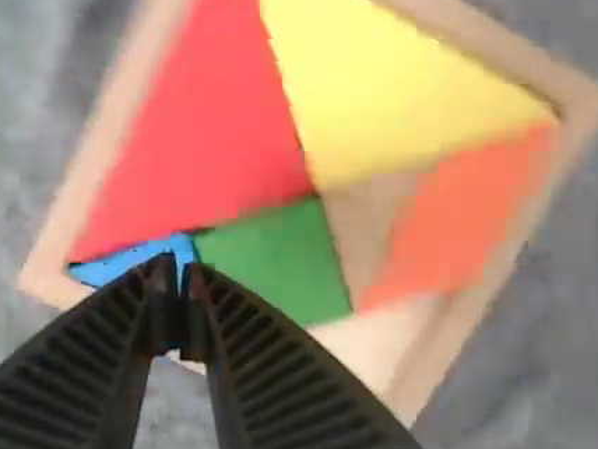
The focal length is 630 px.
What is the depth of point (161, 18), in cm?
15.8
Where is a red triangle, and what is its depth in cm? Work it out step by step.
Position in the image: (210, 155)
Edge pixels: (152, 95), (304, 167)
Apparent size = √((304 - 152)² + (167 - 95)²) = 168 px
Physical size ≈ 4.4 cm
Depth = focal length · physical size / apparent size = 630 · 4.4 / 168 = 16.5 cm
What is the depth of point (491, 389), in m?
0.195
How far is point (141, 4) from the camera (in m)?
0.165
